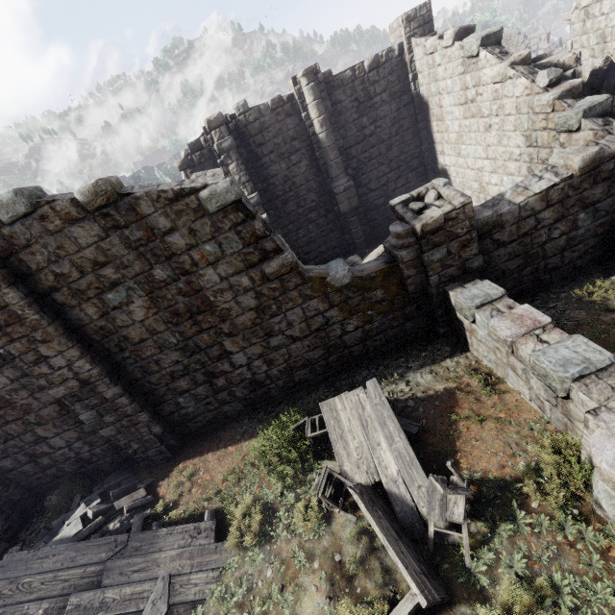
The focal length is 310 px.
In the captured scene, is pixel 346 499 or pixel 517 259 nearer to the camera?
pixel 346 499

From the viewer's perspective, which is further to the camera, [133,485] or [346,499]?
[133,485]

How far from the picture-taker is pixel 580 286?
8047mm

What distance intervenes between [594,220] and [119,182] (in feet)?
36.8

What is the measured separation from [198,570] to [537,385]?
7003mm

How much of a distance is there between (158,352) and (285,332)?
322 cm

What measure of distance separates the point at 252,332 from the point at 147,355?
8.69ft

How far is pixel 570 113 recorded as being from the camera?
7812mm

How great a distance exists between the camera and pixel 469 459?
560 centimetres

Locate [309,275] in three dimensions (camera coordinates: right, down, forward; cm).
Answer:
(6, -76, 726)

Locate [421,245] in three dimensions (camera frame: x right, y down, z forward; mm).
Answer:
(2617, -1424, 7066)

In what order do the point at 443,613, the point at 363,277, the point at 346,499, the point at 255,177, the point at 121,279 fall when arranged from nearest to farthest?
the point at 443,613, the point at 346,499, the point at 121,279, the point at 363,277, the point at 255,177

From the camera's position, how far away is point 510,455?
5.39 m

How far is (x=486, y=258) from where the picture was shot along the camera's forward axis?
7.85 metres

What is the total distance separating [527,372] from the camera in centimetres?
557

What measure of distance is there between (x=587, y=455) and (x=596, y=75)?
14.9 m

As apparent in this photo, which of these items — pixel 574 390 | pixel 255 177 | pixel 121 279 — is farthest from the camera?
pixel 255 177

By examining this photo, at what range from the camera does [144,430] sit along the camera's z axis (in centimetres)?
830

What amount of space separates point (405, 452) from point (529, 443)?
212 cm

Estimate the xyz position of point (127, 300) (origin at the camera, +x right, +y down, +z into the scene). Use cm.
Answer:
(-406, -16, 692)

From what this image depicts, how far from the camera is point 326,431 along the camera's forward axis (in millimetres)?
6754

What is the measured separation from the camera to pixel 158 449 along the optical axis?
338 inches

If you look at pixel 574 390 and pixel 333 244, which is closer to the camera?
pixel 574 390
